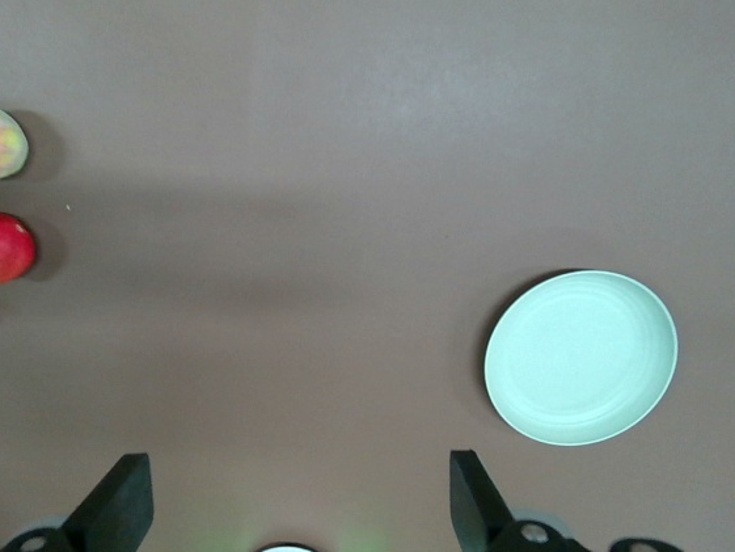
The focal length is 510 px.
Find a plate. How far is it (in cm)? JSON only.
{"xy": [583, 352], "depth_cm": 61.5}
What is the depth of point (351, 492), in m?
0.682
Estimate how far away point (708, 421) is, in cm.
63.5
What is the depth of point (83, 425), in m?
0.666
